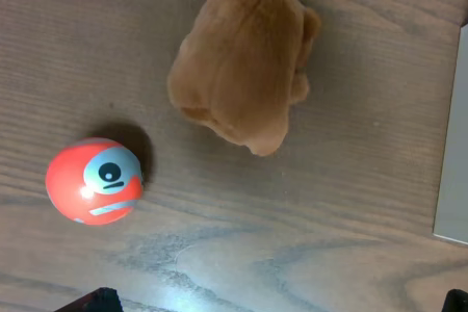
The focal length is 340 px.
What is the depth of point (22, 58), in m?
0.251
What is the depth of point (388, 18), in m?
0.289
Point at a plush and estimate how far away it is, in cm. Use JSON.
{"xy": [241, 69], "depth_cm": 19.9}
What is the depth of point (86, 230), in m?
0.259
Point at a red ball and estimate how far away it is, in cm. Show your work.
Location: (95, 180)
Edges: (78, 143), (112, 221)
Size in the image = sqrt((112 - 78)**2 + (221 - 143)**2) = 85 px
Physical size ~ 5.6 cm
Depth = focal length * physical size / size in the image = 340 * 5.6 / 85 = 22.4 cm
